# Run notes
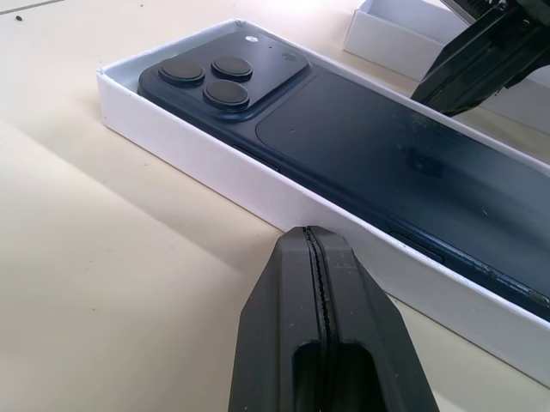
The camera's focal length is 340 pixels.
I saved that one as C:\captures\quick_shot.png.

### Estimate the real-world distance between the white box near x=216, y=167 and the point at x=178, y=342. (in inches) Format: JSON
{"answer_in": 2.0}

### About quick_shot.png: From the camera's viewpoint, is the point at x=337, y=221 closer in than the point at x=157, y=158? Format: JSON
{"answer": true}

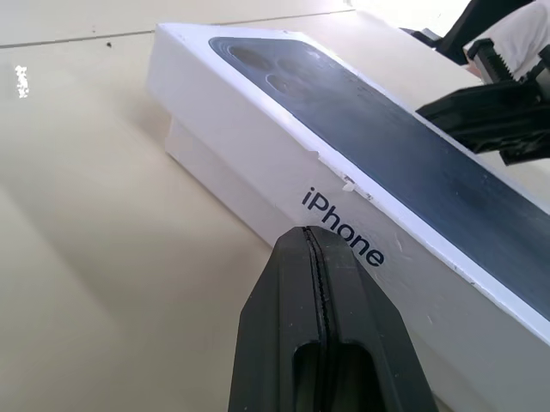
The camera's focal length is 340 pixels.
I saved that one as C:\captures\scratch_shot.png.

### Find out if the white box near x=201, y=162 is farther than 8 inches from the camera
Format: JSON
{"answer": false}

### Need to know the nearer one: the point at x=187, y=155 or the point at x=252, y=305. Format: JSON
{"answer": "point at x=252, y=305"}

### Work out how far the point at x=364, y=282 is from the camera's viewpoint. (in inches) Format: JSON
{"answer_in": 2.7}

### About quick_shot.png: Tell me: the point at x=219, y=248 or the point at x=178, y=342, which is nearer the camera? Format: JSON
{"answer": "point at x=178, y=342"}

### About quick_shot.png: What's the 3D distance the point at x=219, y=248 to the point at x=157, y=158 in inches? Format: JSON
{"answer_in": 1.7}

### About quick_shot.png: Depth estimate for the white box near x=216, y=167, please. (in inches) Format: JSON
{"answer_in": 4.0}

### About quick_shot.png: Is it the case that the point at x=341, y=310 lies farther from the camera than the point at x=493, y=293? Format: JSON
{"answer": false}

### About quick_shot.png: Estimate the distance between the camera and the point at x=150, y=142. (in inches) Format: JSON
{"answer_in": 4.4}

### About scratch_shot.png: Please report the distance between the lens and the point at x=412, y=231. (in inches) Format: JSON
{"answer_in": 3.3}

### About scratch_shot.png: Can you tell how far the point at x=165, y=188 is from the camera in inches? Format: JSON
{"answer_in": 5.1}

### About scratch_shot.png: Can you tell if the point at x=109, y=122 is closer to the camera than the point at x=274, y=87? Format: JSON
{"answer": false}

